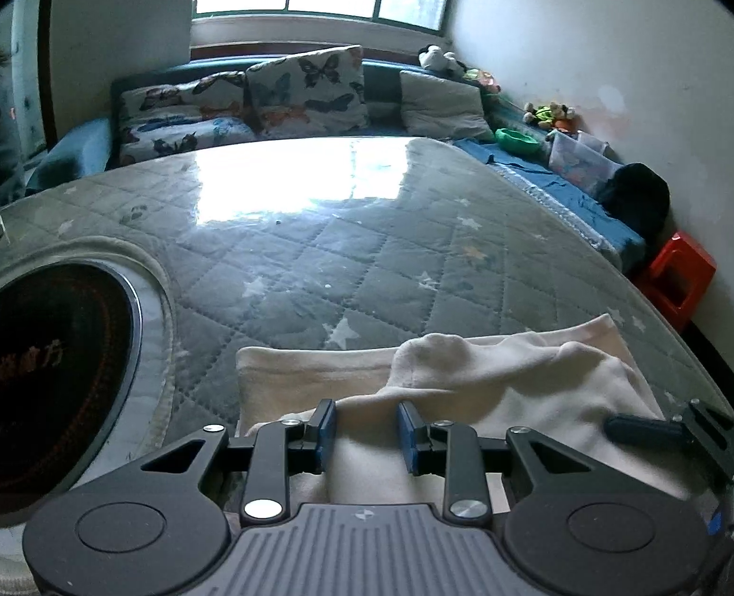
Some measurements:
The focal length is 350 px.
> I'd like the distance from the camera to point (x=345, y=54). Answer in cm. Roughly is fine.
151
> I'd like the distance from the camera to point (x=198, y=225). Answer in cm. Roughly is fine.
29
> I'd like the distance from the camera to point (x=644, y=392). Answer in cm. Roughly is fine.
19
